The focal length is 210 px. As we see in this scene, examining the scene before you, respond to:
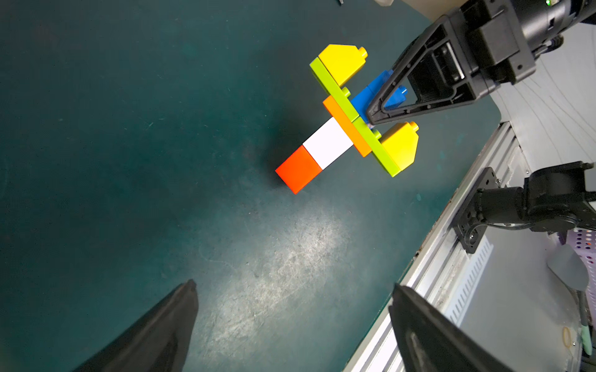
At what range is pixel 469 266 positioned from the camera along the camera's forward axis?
1.227ft

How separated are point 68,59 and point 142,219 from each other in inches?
5.49

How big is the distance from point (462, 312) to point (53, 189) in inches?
21.25

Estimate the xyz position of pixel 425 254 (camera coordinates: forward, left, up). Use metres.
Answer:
(0.331, -0.206, -0.109)

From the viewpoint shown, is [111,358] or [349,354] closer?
[111,358]

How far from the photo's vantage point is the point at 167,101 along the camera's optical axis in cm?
20.2

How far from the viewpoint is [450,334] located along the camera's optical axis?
66 millimetres

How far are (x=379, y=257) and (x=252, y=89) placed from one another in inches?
10.32

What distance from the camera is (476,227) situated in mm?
380

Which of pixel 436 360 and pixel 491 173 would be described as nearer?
pixel 436 360

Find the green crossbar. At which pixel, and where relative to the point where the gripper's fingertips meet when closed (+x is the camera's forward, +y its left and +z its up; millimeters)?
[334,87], offset (86, -33, 126)

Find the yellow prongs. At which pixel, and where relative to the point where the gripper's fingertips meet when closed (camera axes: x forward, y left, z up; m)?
[343,63], offset (0.083, -0.041, 0.145)

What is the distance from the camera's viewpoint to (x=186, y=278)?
0.19 m

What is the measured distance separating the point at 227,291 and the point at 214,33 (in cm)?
25.7

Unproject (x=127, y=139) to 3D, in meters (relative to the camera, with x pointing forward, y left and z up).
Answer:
(0.184, 0.148, 0.034)

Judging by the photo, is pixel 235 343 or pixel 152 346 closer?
pixel 152 346

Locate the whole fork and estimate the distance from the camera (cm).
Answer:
[329, 141], 20.0 cm

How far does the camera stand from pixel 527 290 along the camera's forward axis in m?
0.46

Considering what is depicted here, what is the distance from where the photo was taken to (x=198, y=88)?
8.51 inches

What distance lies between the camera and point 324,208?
0.856 feet
